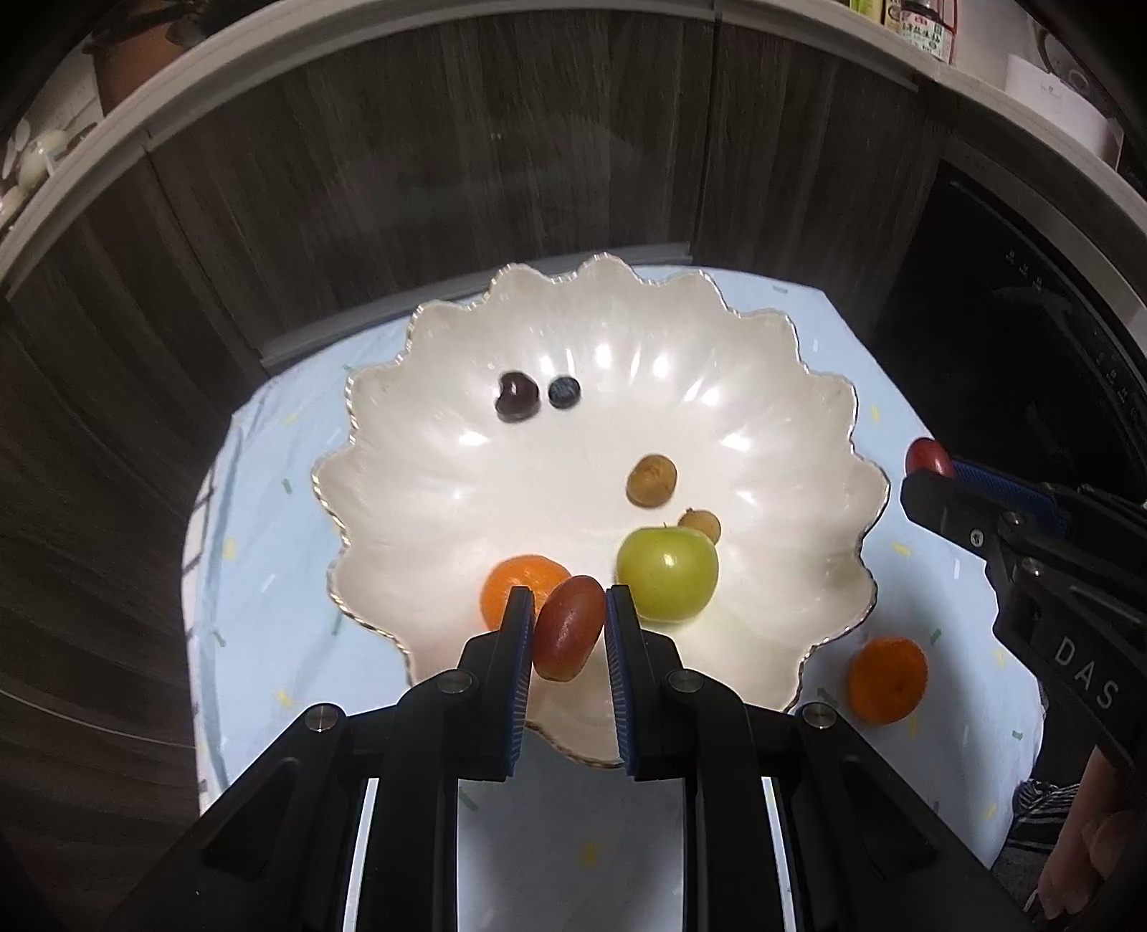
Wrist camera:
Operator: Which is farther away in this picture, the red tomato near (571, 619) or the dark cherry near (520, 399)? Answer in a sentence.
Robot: I think the dark cherry.
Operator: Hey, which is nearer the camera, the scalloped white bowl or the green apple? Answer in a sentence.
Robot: That would be the green apple.
